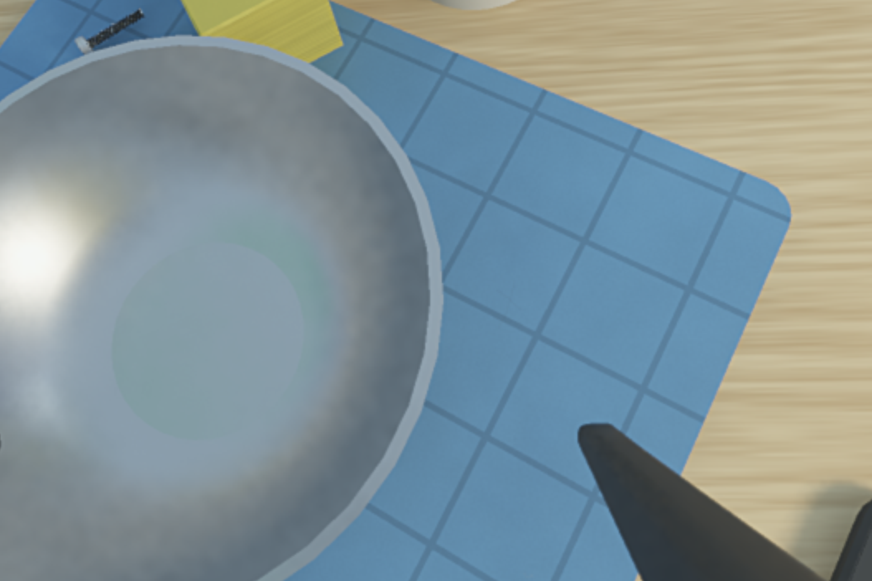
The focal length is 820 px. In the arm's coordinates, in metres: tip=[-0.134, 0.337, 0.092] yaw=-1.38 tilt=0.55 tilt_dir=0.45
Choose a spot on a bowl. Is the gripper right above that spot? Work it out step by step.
Bowl: at (158, 325)
Where the gripper would land: (359, 463)
Error right in the image ≈ -0.066 m
Error up in the image ≈ 0.042 m
Image right, in the arm's axes = (cos(yaw), sin(yaw)) = (cos(-1.38), sin(-1.38)) = (0.190, -0.982)
Image up, in the arm's axes = (-sin(yaw), cos(yaw)) = (0.982, 0.190)
Move = error right * image right + error up * image up = -0.066 * (0.190, -0.982) + 0.042 * (0.982, 0.190) = (0.029, 0.073) m
Target = tip + move = (-0.134, 0.337) + (0.029, 0.073) = (-0.105, 0.410) m
Distance to move = sqrt(0.029^2 + 0.073^2) = 0.079 m
Lined up (within 0.02 m)? 0.079 >= 0.02, so no
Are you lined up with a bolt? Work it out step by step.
Bolt: at (108, 32)
Where the gripper would land: (359, 463)
Error right in the image ≈ -0.093 m
Error up in the image ≈ 0.147 m
Image right, in the arm's axes = (cos(yaw), sin(yaw)) = (cos(-1.38), sin(-1.38)) = (0.190, -0.982)
Image up, in the arm's axes = (-sin(yaw), cos(yaw)) = (0.982, 0.190)
Move = error right * image right + error up * image up = -0.093 * (0.190, -0.982) + 0.147 * (0.982, 0.190) = (0.127, 0.119) m
Target = tip + move = (-0.134, 0.337) + (0.127, 0.119) = (-0.007, 0.456) m
Distance to move = sqrt(0.127^2 + 0.119^2) = 0.174 m
Lined up (within 0.02 m)? 0.174 >= 0.02, so no
